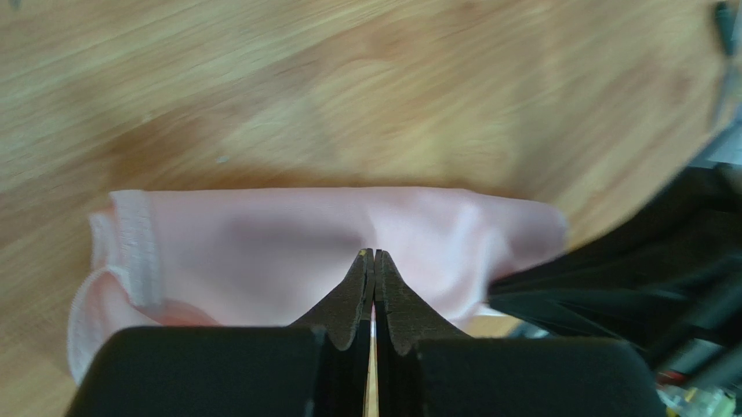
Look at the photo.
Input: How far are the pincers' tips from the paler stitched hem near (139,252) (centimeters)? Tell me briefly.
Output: Right now, the paler stitched hem near (139,252) is 8.3 centimeters from the gripper tips.
